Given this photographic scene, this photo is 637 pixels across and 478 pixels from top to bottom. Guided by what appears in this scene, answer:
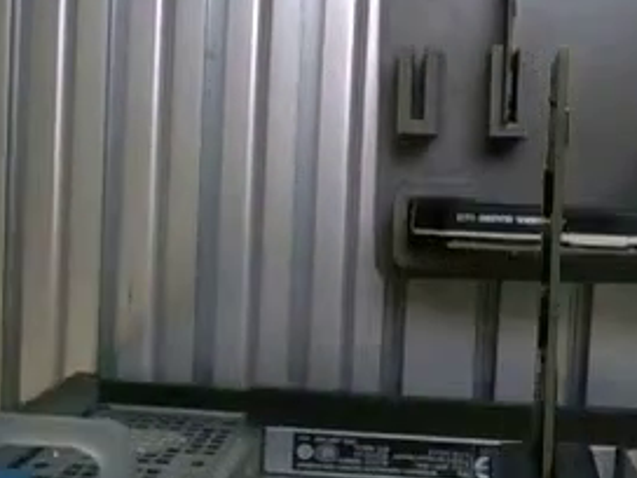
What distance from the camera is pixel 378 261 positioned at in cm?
38.8

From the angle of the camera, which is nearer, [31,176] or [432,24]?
[432,24]

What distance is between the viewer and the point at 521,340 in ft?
1.262

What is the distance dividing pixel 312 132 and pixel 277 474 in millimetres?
140

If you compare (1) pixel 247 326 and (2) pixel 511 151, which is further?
(1) pixel 247 326

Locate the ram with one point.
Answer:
[551, 310]

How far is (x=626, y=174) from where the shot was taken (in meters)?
0.366

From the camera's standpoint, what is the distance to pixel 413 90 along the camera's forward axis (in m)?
0.367

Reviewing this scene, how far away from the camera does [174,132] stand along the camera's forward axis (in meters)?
0.393

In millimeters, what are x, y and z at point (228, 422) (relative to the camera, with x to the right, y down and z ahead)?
(-35, 73, 382)

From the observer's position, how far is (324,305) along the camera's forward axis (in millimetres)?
393

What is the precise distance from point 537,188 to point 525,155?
0.56 inches

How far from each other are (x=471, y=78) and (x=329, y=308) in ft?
0.370

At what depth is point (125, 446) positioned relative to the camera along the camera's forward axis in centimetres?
26.7

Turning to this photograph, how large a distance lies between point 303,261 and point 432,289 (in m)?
0.055

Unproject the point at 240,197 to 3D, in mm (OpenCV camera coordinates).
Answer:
(-31, -17, 393)

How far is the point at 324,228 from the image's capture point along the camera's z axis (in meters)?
0.390
